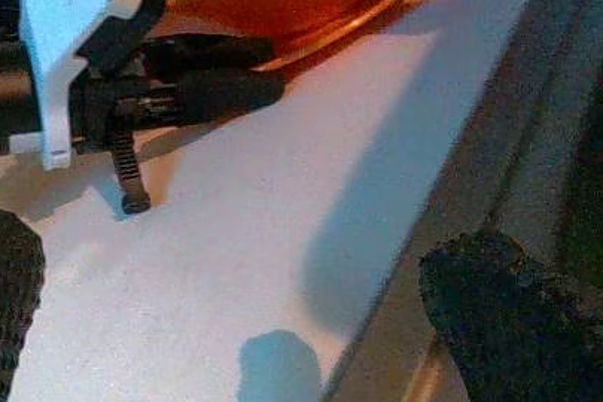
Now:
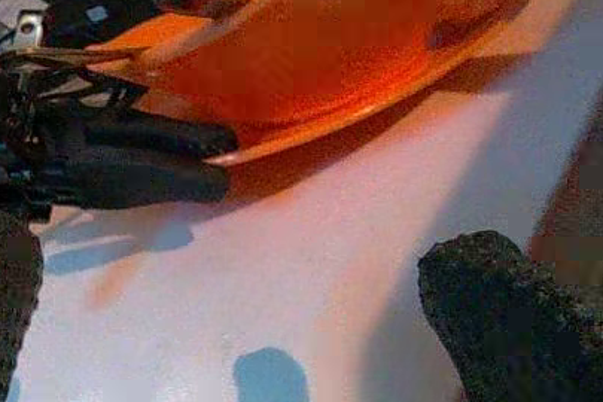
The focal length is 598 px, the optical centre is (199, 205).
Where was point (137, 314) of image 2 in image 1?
[104, 247]
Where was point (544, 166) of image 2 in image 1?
[463, 91]
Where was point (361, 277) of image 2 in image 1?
[304, 197]
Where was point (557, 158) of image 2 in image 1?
[474, 84]
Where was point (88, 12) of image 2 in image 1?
out of view
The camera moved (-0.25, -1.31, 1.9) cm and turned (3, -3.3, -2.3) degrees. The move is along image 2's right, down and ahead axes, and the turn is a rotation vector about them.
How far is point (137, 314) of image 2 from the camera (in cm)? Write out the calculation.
Same point in image 1: (104, 247)
Lens distortion: small
Corrected for the turn = (104, 247) rotated by (-3, 3.3, 2.3) degrees = (136, 275)
Shift in y = 275 - 314 = -39 px
Pixels from centre = 275 - 205 = 70 px
Depth = (focal length * move down - pixels from centre * move ahead) / shift = (598 * (-1.31) - 70 * 1.9) / (-39) = (-783.38 - 133) / (-39) = -916.38 / (-39) = 23.5 cm
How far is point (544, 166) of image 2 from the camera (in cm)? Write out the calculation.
Same point in image 1: (463, 91)
Lens distortion: small
Corrected for the turn = (463, 91) rotated by (-3, 3.3, 2.3) degrees = (507, 132)
Shift in x = 507 - 544 = -37 px
Pixels from centre = 507 - 199 = 308 px
Depth = (focal length * move right - pixels from centre * move ahead) / shift = (598 * (-0.25) - 308 * 1.9) / (-37) = (-149.5 - 585.2) / (-37) = -734.7 / (-37) = 19.9 cm
